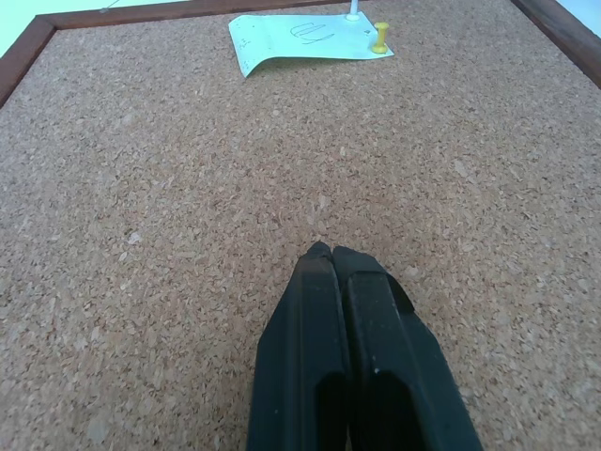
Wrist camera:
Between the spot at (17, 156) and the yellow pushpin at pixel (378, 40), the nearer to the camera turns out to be the spot at (17, 156).
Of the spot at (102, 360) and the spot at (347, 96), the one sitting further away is the spot at (347, 96).
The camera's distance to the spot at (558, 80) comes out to 15.2 centimeters.
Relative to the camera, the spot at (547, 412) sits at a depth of 8.0 centimeters.
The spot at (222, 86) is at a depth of 16.3 centimeters.
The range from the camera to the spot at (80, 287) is 10.5 centimeters.
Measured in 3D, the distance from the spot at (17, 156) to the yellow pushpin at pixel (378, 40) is 16.2 centimeters.
